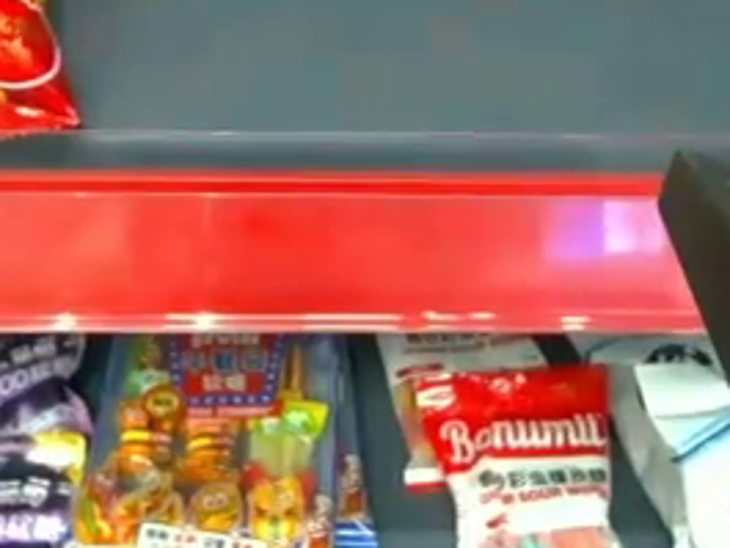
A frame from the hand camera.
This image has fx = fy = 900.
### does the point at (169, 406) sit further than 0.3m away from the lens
yes

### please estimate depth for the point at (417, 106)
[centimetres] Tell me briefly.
The distance between the lens and the point at (417, 106) is 22.1cm.

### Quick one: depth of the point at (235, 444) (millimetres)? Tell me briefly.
Relative to the camera, the point at (235, 444) sits at a depth of 547mm.

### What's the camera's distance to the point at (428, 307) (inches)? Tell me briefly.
The point at (428, 307) sits 8.6in from the camera.

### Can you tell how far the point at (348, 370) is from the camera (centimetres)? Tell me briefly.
From the viewpoint of this photo, the point at (348, 370) is 61.2cm away.

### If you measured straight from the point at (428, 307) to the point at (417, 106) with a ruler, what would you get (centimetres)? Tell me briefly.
Straight-line distance, the point at (428, 307) to the point at (417, 106): 4.9cm.

